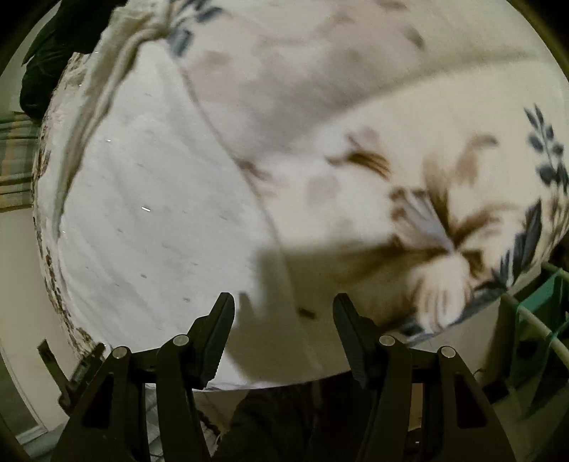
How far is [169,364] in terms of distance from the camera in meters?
0.056

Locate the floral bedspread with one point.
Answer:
(427, 160)

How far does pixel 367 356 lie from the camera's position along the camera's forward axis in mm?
69

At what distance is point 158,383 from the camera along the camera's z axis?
0.045 meters

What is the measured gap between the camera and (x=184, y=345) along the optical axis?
0.069m

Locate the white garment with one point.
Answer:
[142,213]
